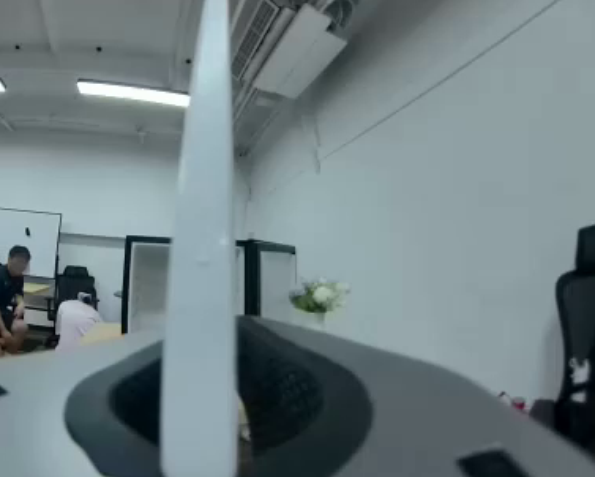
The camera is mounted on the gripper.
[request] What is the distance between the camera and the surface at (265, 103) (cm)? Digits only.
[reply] 281.1
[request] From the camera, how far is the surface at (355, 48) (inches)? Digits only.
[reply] 74.0
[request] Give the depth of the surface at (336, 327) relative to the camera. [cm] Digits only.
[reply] 215.4
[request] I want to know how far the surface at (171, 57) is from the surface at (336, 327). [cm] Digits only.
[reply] 328.7
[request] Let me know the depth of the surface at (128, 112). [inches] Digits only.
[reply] 96.0
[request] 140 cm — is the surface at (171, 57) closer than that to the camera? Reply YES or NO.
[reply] NO
